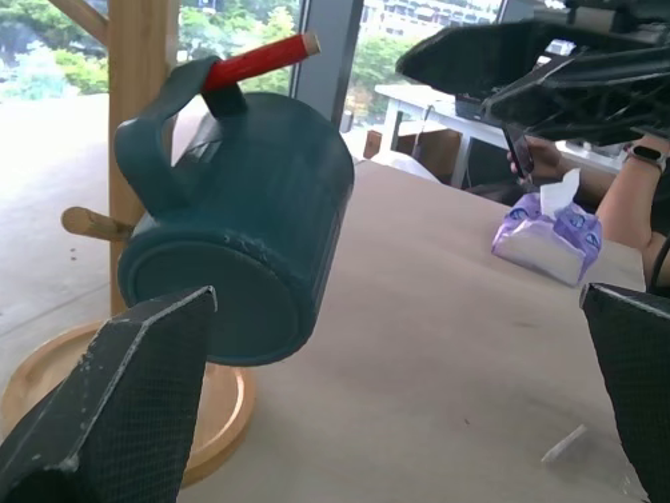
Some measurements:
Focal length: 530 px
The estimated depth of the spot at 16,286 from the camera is 36.7cm.
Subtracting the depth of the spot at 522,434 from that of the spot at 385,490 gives -5.6cm.
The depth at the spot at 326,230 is 20.0cm.
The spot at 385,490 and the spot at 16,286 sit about 28.4cm from each other.
